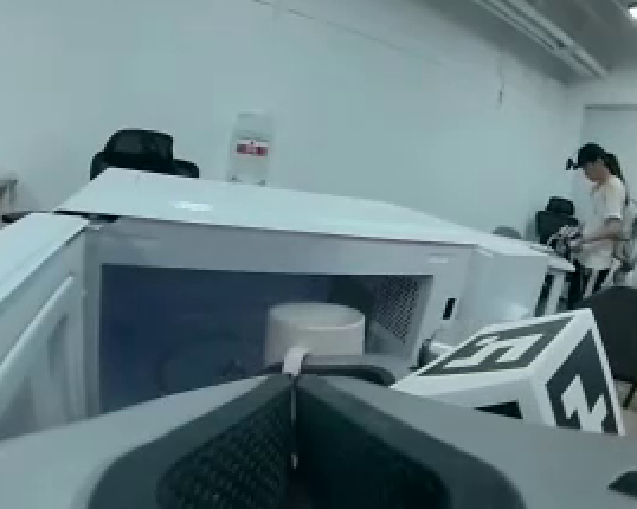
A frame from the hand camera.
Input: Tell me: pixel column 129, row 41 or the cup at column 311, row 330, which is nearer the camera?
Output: cup at column 311, row 330
